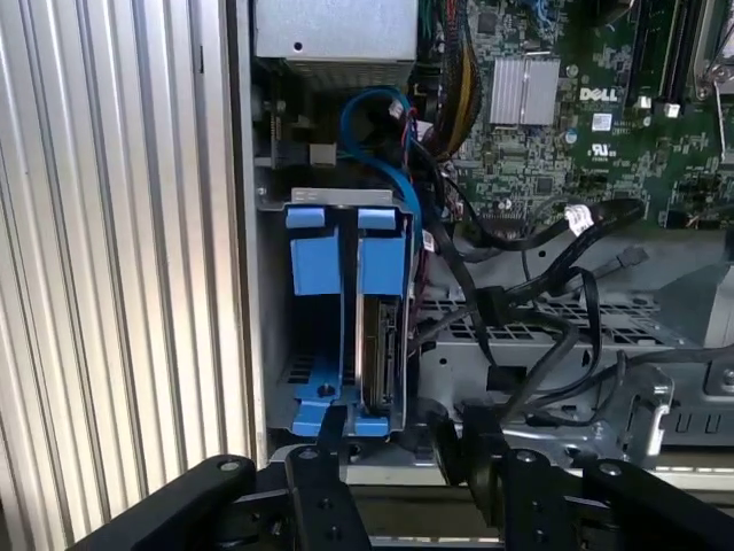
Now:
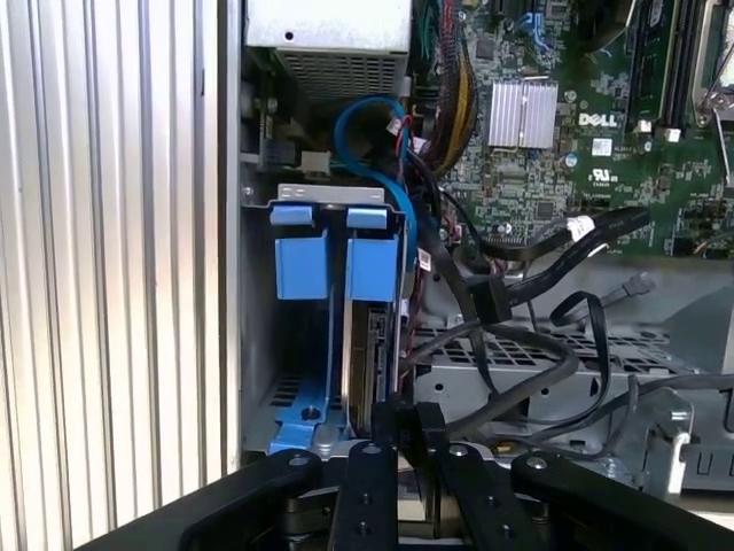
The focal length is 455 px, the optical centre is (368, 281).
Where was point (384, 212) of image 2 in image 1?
[393, 213]
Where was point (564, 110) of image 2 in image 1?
[565, 85]
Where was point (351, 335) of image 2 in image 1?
[363, 324]
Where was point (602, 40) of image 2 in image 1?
[607, 18]
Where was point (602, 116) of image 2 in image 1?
[603, 90]
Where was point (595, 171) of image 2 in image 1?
[594, 146]
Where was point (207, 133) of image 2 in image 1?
[209, 114]
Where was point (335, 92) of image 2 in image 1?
[340, 85]
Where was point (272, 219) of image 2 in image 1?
[287, 223]
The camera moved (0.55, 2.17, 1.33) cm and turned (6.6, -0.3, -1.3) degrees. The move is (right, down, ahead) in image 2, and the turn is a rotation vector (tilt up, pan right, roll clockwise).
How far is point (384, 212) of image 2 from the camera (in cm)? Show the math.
In image 1: (393, 213)
Lens distortion: small
Corrected for the turn = (393, 213) rotated by (-6.6, 0.3, 1.3) degrees = (396, 266)
Disparity in y = 266 - 212 = 54 px
Pixels from centre = 266 - 281 = -15 px
Depth = (focal length × move down - pixels from centre × move ahead) / disparity = (455 × 2.17 - (-15) × 1.33) / 54 = (987.35 - (-19.95)) / 54 = 1007.3 / 54 = 18.7 cm
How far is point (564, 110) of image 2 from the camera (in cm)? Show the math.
In image 1: (565, 85)
Lens distortion: small
Corrected for the turn = (565, 85) rotated by (-6.6, 0.3, 1.3) degrees = (563, 148)
Disparity in y = 148 - 110 = 38 px
Pixels from centre = 148 - 281 = -133 px
Depth = (focal length × move down - pixels from centre × move ahead) / disparity = (455 × 2.17 - (-133) × 1.33) / 38 = (987.35 - (-176.89)) / 38 = 1164.24 / 38 = 30.6 cm
